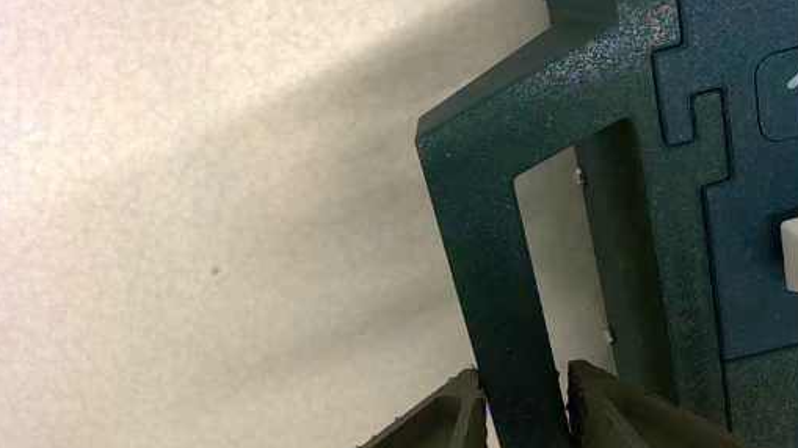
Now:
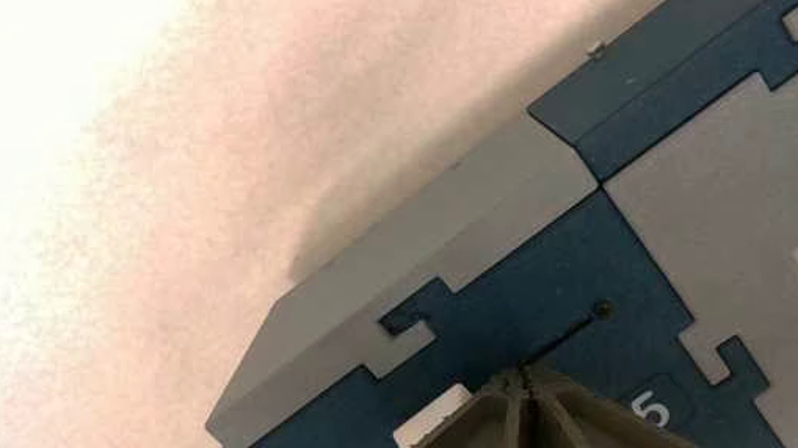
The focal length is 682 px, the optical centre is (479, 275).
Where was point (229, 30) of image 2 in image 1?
out of view
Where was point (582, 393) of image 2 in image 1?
on the gripper
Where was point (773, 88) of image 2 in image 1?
out of view
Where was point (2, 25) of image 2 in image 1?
out of view
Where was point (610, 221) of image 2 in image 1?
out of view
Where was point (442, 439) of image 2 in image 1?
on the gripper
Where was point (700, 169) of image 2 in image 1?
out of view
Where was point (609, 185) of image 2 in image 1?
out of view
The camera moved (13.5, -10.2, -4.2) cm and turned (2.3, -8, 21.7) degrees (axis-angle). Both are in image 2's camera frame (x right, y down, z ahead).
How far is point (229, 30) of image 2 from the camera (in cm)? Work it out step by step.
Match in image 1: out of view, so can't triangulate
Estimated depth ≈ 20.3 cm
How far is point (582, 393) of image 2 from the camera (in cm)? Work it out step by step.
Match in image 1: it moves with the camera, so can't triangulate
Estimated depth ≈ 11.7 cm
